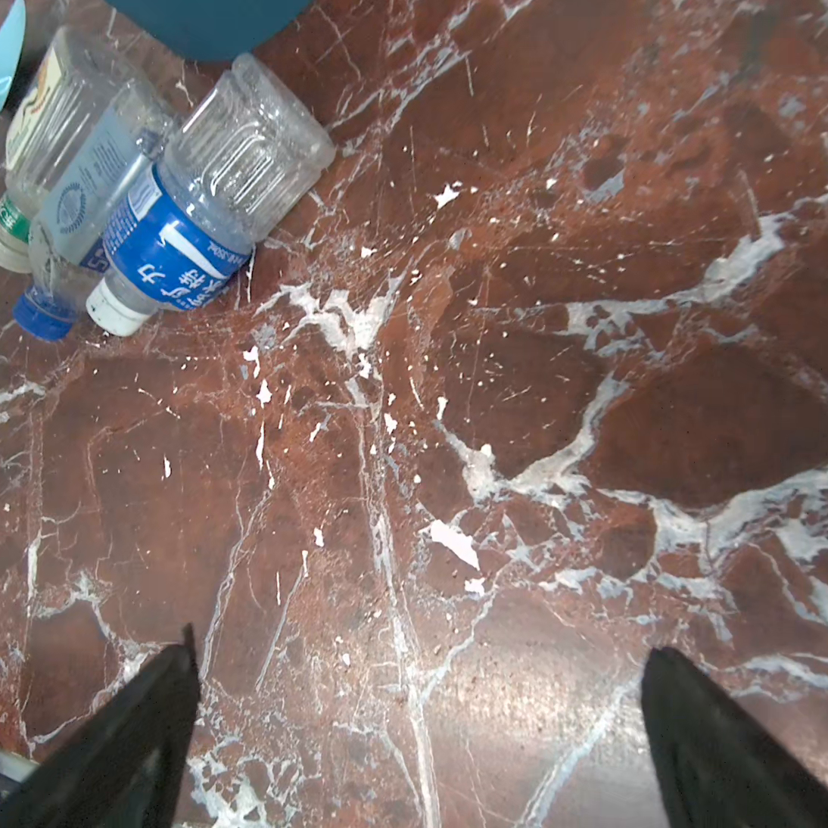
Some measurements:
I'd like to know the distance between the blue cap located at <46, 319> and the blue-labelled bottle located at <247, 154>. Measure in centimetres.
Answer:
18.7 centimeters.
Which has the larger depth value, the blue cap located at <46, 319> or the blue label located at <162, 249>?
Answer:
The blue cap.
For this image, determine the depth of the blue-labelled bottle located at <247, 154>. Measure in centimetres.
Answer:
24.6 centimeters.
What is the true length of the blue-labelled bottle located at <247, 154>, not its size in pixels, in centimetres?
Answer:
16.1 centimeters.
